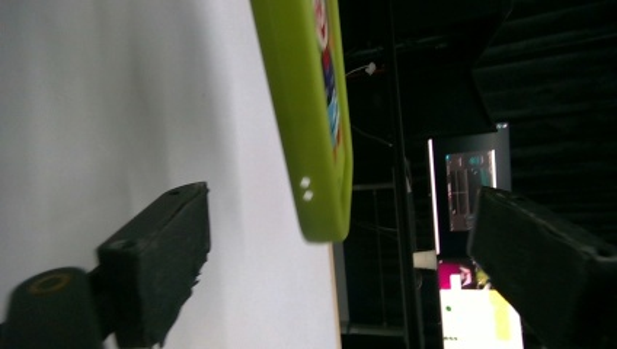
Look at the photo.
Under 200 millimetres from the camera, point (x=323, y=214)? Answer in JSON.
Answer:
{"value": true}
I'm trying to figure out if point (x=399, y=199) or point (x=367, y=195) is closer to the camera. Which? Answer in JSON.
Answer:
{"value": "point (x=399, y=199)"}
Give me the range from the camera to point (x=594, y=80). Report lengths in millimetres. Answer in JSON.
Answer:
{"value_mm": 1657}
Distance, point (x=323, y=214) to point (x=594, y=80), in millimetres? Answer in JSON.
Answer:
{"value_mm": 2228}
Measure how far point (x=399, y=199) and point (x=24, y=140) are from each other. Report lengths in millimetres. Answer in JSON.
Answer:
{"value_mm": 1171}
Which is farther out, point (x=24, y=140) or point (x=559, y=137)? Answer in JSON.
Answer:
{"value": "point (x=559, y=137)"}
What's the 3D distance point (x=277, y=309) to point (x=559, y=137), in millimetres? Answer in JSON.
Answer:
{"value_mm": 2037}
